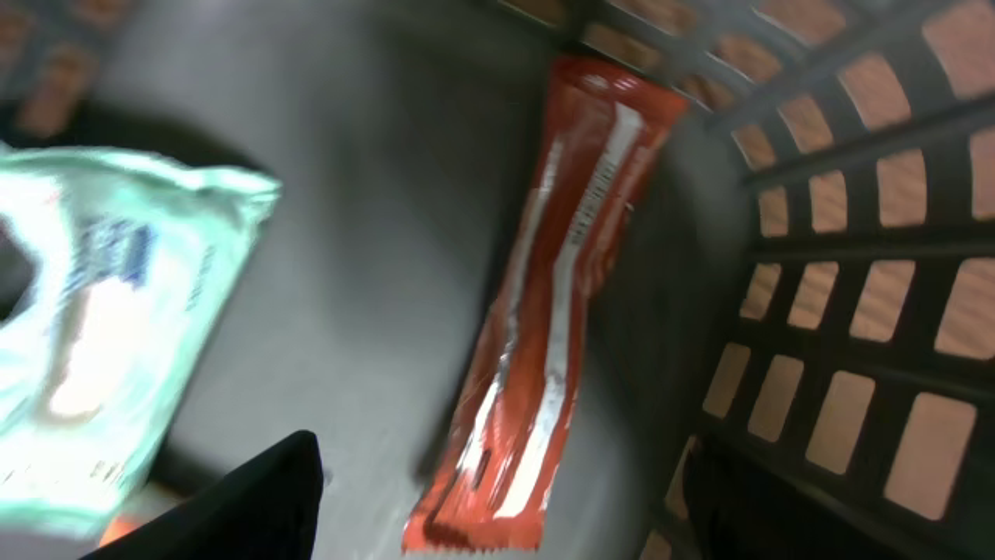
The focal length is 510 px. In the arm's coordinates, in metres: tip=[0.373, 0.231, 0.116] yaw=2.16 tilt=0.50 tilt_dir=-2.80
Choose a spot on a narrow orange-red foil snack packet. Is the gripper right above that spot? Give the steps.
Narrow orange-red foil snack packet: at (613, 114)
Going straight down, the gripper lands at: (466, 385)
Gap right in the picture ≈ 0.052 m
Gap up in the picture ≈ 0.098 m
Picture right, in the arm's axes = (cos(yaw), sin(yaw)) = (cos(2.16), sin(2.16)) = (-0.556, 0.831)
Picture up, in the arm's axes = (-sin(yaw), cos(yaw)) = (-0.831, -0.556)
Move = gap right * picture right + gap up * picture up = 0.052 * (-0.556, 0.831) + 0.098 * (-0.831, -0.556) = (-0.110, -0.011) m
New position = tip + move = (0.373, 0.231) + (-0.110, -0.011) = (0.263, 0.220) m
Length of the move = sqrt((-0.110)^2 + (-0.011)^2) = 0.111 m
Lined up (within 0.02 m)? 0.111 >= 0.02, so no
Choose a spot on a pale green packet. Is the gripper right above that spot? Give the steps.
Pale green packet: at (132, 226)
Going straight down, the gripper lands at: (466, 385)
Gap right in the picture ≈ -0.096 m
Gap up in the picture ≈ 0.050 m
Picture right, in the arm's axes = (cos(yaw), sin(yaw)) = (cos(2.16), sin(2.16)) = (-0.556, 0.831)
Picture up, in the arm's axes = (-sin(yaw), cos(yaw)) = (-0.831, -0.556)
Move = gap right * picture right + gap up * picture up = -0.096 * (-0.556, 0.831) + 0.050 * (-0.831, -0.556) = (0.012, -0.108) m
New position = tip + move = (0.373, 0.231) + (0.012, -0.108) = (0.385, 0.123) m
Length of the move = sqrt(0.012^2 + (-0.108)^2) = 0.109 m
Lined up (within 0.02 m)? 0.109 >= 0.02, so no
